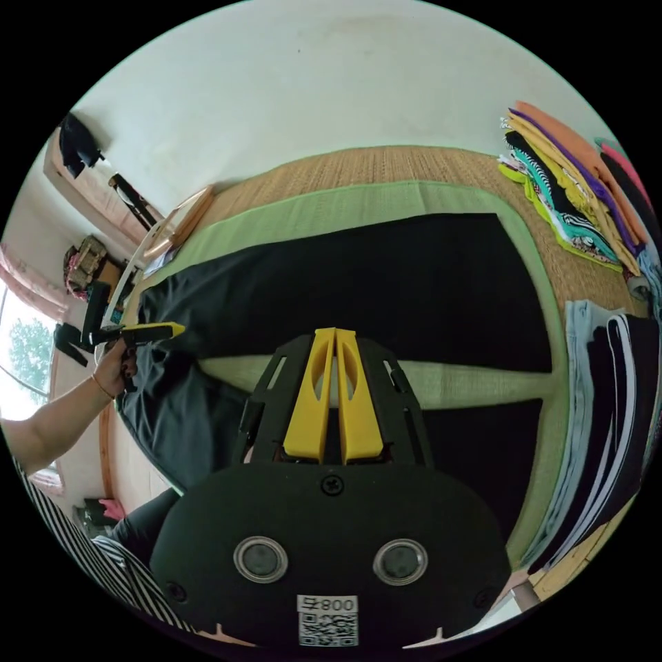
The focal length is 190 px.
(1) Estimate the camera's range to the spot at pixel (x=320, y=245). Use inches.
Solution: 14 inches or so.
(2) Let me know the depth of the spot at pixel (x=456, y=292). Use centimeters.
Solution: I'd say 26 centimeters.
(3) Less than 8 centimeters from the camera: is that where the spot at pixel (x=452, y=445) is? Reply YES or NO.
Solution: NO
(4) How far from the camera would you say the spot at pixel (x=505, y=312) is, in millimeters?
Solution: 224 millimeters, roughly.
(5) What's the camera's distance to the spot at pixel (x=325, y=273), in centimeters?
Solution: It's roughly 34 centimeters from the lens.
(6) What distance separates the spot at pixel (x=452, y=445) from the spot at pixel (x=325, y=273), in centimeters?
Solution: About 33 centimeters apart.
